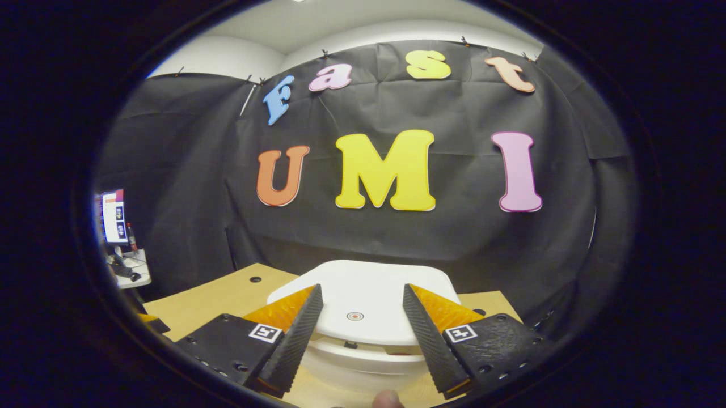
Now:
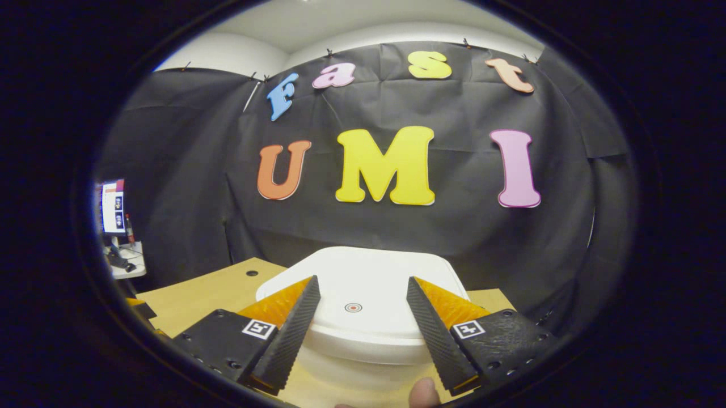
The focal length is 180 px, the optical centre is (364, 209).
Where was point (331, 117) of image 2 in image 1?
[329, 120]
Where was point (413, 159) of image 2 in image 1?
[413, 164]
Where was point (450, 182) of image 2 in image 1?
[450, 187]
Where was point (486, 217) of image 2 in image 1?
[487, 222]
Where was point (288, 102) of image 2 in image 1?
[285, 105]
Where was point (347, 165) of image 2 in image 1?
[347, 171]
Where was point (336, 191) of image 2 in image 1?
[335, 197]
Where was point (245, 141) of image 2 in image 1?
[242, 146]
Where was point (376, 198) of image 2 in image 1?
[377, 204]
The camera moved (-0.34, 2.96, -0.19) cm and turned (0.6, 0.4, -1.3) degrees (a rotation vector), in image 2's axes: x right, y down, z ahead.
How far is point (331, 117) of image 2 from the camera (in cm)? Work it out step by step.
Match in image 1: (329, 120)
Lens distortion: too large to triangulate
Depth by eye: about 63.6 cm
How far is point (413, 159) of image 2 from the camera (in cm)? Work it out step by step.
Match in image 1: (413, 164)
Lens distortion: too large to triangulate
Depth by eye: about 54.8 cm
